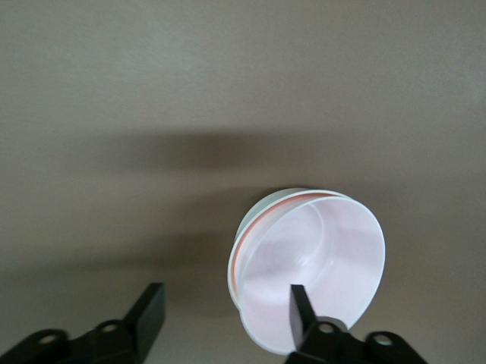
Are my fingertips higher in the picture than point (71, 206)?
No.
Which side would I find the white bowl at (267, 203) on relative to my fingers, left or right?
Right for the white bowl at (267, 203).
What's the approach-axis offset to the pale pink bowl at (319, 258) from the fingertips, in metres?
0.094 metres from the fingertips.
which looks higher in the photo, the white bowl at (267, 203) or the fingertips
In the photo, the white bowl at (267, 203) appears higher than the fingertips.
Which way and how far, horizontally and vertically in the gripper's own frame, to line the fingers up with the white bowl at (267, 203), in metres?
It's 0.027 metres right and 0.043 metres up.
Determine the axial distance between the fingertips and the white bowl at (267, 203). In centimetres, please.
6.2 centimetres in the pointing direction.
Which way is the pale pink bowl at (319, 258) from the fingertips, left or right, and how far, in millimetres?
Looks like 75 millimetres right.
